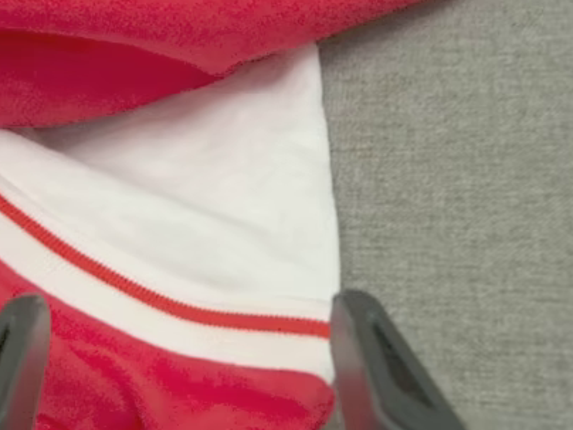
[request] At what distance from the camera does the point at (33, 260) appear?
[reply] 0.142 m
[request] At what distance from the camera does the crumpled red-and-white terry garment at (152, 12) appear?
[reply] 0.166 m
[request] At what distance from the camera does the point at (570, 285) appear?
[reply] 0.141 m
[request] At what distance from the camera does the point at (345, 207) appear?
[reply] 0.160 m
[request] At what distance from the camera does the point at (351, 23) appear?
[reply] 0.197 m
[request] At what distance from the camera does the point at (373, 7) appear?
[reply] 0.196 m
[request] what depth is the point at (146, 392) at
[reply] 0.127 m
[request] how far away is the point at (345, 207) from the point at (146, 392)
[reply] 0.061 m
